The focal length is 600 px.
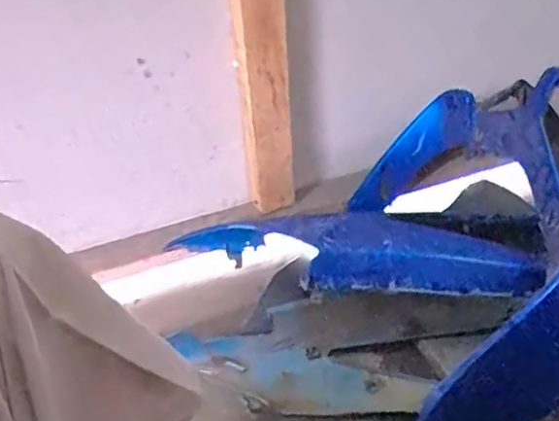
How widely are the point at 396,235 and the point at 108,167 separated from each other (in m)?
0.467

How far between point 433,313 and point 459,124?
0.894ft

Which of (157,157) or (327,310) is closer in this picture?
(327,310)

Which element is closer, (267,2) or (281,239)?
(267,2)

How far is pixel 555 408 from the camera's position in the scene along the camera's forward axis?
652 mm

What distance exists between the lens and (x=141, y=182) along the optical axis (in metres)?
0.975

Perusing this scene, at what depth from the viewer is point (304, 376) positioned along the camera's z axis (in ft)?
2.715

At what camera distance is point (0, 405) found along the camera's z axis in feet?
1.177

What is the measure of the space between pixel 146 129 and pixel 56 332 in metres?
0.517

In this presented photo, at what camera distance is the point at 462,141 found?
0.883m

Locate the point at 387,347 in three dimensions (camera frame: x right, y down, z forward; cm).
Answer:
(15.1, 19.1, 83.6)

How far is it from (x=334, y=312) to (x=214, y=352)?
176 mm

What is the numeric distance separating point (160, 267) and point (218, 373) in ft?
0.577

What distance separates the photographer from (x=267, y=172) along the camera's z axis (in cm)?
87.7

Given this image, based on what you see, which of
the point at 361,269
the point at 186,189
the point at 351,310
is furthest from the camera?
the point at 186,189

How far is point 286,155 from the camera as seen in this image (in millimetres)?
857

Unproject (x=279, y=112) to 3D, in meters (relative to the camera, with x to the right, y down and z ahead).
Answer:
(-0.001, -0.135, 0.822)

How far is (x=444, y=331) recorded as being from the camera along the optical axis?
0.823 meters

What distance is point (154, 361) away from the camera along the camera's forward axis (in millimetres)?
525

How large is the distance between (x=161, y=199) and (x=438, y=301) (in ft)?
1.567

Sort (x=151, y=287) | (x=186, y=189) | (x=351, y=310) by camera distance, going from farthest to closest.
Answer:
1. (x=186, y=189)
2. (x=151, y=287)
3. (x=351, y=310)

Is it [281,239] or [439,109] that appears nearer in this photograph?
[439,109]

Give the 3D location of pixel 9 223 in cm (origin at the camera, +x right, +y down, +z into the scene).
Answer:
(-17.0, 0.8, 37.8)
